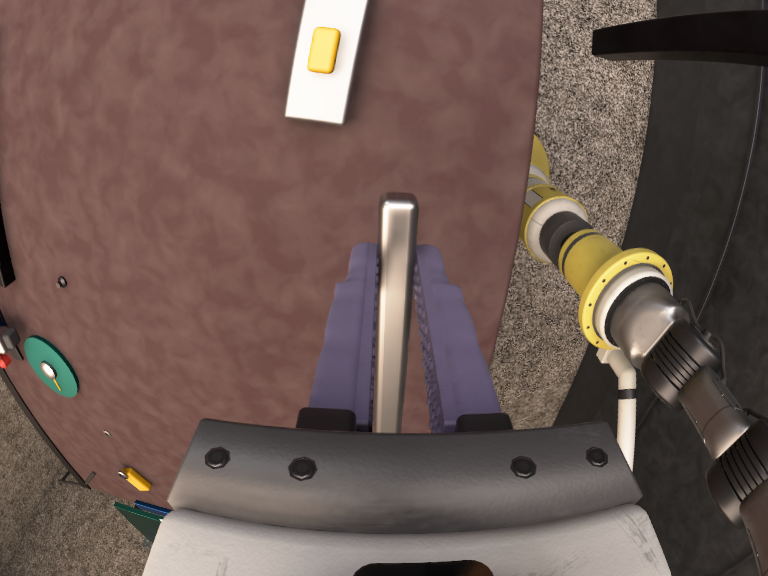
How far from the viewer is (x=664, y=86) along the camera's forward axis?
3.111 feet

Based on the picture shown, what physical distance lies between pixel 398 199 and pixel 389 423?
0.417ft

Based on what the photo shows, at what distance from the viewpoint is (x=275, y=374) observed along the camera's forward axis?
1.896 ft

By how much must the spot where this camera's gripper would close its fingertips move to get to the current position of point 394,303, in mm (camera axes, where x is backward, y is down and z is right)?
(7, 19, -1)

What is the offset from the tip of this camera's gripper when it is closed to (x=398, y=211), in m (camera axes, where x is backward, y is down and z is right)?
(0.028, -0.017, 0.000)

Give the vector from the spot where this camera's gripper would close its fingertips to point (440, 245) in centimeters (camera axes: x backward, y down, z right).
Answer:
(-29.6, -4.1, 6.7)

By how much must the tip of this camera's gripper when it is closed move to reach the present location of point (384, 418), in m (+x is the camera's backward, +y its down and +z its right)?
(-0.031, 0.086, -0.005)

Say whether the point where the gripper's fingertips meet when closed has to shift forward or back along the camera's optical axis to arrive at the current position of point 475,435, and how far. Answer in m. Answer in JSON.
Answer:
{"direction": "back", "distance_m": 0.107}

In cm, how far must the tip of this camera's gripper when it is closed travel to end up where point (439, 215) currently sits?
29.4

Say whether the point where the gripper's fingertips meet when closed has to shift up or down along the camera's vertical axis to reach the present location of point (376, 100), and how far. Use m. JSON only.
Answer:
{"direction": "up", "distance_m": 0.197}

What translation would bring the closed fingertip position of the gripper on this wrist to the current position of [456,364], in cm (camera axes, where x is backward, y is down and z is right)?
(7.5, 3.2, 1.4)

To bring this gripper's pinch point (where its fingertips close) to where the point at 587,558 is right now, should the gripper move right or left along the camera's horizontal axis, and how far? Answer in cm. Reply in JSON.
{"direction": "right", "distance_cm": 2.4}

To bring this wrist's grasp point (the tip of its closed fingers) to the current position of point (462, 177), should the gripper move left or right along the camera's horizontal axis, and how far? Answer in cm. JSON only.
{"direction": "right", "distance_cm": 8.8}

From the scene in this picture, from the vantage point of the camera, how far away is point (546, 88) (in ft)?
3.519

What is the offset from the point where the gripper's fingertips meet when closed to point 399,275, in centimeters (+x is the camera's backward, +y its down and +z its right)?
(1.4, 0.7, 0.1)

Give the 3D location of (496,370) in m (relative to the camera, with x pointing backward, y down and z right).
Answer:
(-1.697, 0.398, 0.543)

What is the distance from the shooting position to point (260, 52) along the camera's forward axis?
1.129 ft

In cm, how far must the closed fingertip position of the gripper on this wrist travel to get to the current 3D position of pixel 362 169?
28.1
